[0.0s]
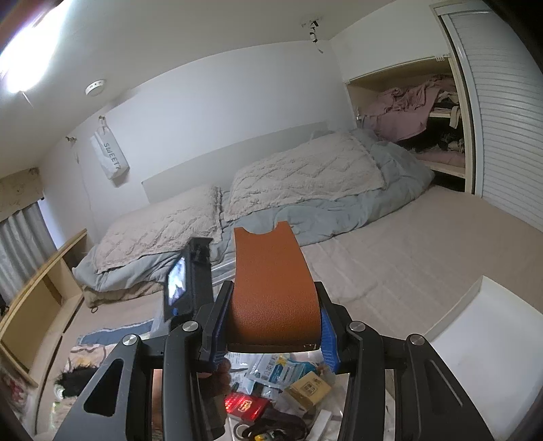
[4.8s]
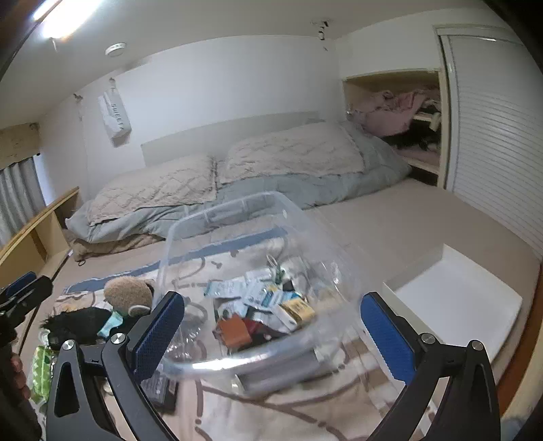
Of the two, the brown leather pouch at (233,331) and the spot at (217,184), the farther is the spot at (217,184).
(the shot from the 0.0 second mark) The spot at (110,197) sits 98.4 cm from the camera.
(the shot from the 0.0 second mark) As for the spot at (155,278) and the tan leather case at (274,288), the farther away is the spot at (155,278).
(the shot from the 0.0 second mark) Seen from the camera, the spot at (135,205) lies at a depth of 105.2 cm.
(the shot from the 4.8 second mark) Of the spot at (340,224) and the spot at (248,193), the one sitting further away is the spot at (248,193).
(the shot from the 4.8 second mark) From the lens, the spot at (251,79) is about 101.5 cm away.
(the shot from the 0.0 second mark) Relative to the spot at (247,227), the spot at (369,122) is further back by 27.2 cm.
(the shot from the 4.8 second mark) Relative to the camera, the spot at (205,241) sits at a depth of 75.9 cm.
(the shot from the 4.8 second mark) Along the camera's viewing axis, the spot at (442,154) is 69.5 cm out.
